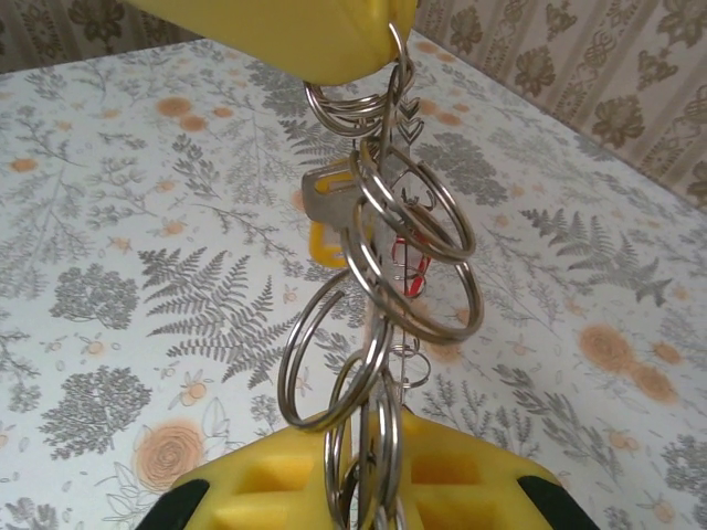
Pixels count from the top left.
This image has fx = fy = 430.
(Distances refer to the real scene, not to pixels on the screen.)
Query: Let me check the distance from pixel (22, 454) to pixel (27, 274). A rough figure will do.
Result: Around 14 centimeters.
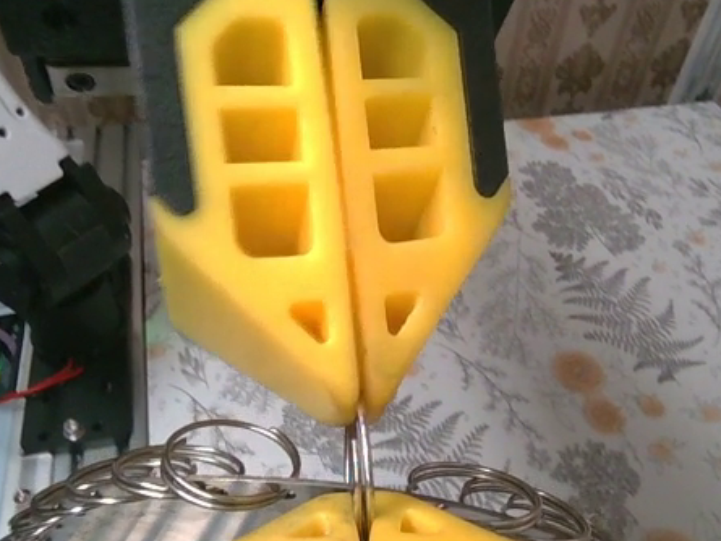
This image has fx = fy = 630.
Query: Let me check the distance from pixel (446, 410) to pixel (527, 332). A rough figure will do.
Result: Around 11 centimeters.
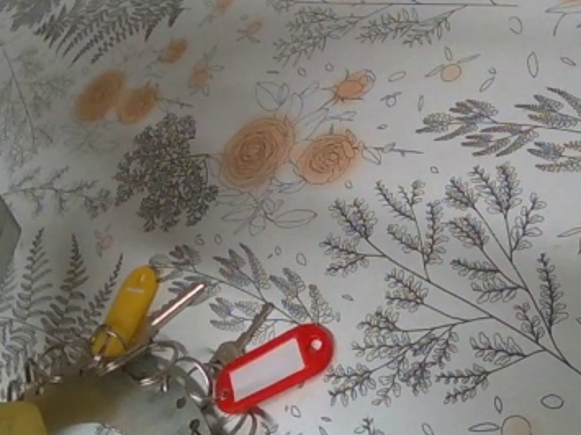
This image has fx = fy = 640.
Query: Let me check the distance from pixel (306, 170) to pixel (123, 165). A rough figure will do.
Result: Around 12 centimeters.
